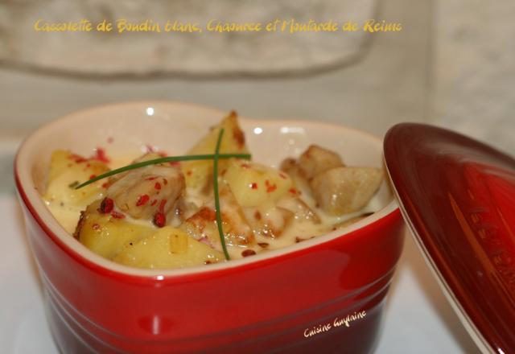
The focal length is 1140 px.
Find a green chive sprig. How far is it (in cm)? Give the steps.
Position in the image: (162, 162)
Endpoints: (70, 186), (249, 154)
Size in pixels = √((249 − 70)² + (186 − 154)²) = 182 px
Physical size ≈ 4.6 cm
Depth = focal length × physical size ÷ size in pixels = 1140 × 4.6 ÷ 182 = 28.8 cm
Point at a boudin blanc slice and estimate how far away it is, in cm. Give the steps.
Position in the image: (148, 191)
Endpoints: (108, 197), (184, 183)
Size in pixels = √((184 − 108)² + (197 − 183)²) = 77 px
Physical size ≈ 1.9 cm
Depth = focal length × physical size ÷ size in pixels = 1140 × 1.9 ÷ 77 = 28.1 cm
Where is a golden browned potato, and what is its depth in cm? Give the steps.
Position in the image: (168, 251)
Endpoints: (113, 258), (220, 253)
Size in pixels = √((220 − 113)² + (258 − 253)²) = 107 px
Physical size ≈ 2.5 cm
Depth = focal length × physical size ÷ size in pixels = 1140 × 2.5 ÷ 107 = 26.6 cm
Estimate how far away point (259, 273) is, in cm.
25.1
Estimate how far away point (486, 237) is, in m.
0.261
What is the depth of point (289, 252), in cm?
25.3
